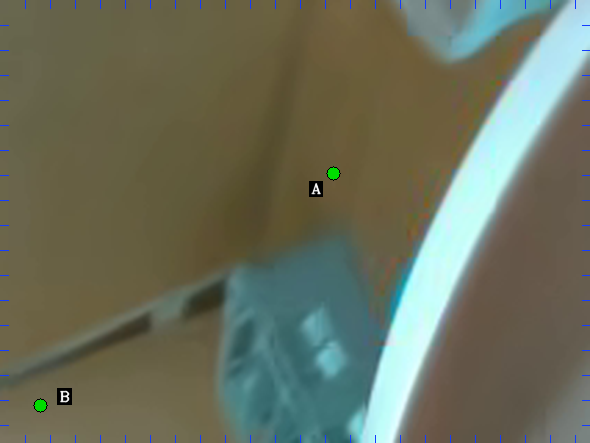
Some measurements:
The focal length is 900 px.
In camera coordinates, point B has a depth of 59.0 inches.
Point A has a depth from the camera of 31.7 inches.
